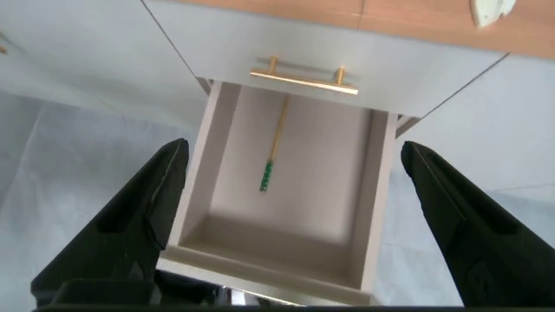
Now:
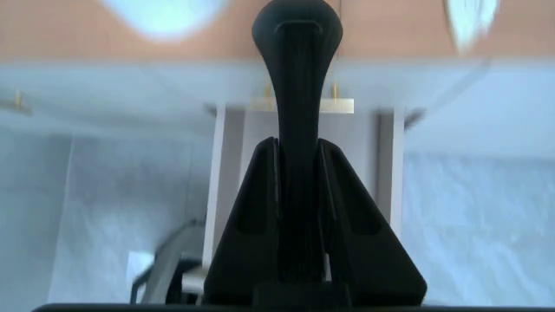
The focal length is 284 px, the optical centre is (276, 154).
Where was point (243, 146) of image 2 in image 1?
[230, 132]
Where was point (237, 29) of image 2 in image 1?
out of view
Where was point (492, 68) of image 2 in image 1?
[501, 67]
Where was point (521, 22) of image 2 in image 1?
[538, 19]
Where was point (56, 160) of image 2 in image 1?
[18, 124]
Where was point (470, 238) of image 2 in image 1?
[436, 263]
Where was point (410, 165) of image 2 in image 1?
[388, 183]
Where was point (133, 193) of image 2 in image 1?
[98, 173]
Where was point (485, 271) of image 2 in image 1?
[446, 298]
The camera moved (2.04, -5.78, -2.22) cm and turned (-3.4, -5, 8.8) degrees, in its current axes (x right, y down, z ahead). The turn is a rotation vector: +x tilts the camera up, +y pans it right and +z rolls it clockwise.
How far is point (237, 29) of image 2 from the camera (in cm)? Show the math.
In image 1: out of view, so can't triangulate
Depth ~ 28.2 cm
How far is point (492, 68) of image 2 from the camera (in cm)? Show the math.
In image 1: (501, 67)
Lens distortion: small
With the camera's turn undone = (501, 67) rotated by (3.4, 5, -8.8) degrees = (531, 1)
Disparity in y = 1 - 68 = -67 px
Pixels from centre = 1 - 154 = -153 px
Depth = (focal length * move down - pixels from centre * move ahead) / disparity = (284 * (-5.78) - (-153) * (-2.22)) / (-67) = (-1641.52 - 339.66) / (-67) = -1981.18 / (-67) = 29.6 cm
